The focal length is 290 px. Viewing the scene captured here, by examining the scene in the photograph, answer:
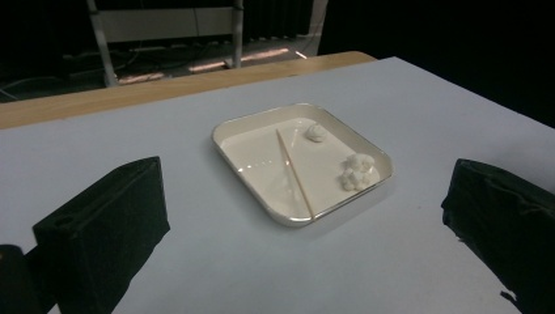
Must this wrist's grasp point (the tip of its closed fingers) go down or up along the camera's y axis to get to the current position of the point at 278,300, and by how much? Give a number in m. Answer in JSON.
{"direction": "down", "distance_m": 0.088}

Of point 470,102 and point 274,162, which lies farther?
point 470,102

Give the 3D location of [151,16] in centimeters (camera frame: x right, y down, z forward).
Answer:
(-67.1, -75.0, 149.8)

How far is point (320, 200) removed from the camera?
0.860 feet

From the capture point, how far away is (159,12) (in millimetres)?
1507

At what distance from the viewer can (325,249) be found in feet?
0.737

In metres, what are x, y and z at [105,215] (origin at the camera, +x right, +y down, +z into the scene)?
(-0.038, 0.013, 0.062)

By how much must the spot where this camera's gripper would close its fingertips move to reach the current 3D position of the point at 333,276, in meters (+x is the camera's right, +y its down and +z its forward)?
(0.031, 0.080, 0.094)

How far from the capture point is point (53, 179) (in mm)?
245

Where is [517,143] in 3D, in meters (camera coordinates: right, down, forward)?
(0.333, -0.020, 0.391)

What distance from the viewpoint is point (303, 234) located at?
23.3 centimetres

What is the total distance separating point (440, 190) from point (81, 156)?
1.186 ft

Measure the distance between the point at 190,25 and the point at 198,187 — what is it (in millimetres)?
1643

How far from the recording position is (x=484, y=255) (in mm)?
72

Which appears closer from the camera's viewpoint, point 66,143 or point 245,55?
point 66,143

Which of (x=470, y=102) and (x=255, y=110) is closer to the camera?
(x=255, y=110)

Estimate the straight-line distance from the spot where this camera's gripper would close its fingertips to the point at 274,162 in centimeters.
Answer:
18.2

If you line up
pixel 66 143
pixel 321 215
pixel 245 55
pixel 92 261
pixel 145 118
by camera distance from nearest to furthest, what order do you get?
pixel 92 261
pixel 321 215
pixel 66 143
pixel 145 118
pixel 245 55

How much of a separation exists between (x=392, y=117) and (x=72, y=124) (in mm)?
398

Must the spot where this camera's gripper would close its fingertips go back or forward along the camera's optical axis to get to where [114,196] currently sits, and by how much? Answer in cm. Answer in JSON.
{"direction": "back", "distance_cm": 4.8}

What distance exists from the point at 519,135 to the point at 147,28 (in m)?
1.675

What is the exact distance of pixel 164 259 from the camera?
0.662ft

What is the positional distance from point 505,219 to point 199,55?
220.8cm

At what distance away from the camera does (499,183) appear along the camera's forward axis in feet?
0.226

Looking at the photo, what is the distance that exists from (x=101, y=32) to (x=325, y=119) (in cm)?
147.2

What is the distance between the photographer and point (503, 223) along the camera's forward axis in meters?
0.067

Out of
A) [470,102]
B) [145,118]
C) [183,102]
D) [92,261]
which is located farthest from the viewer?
[470,102]
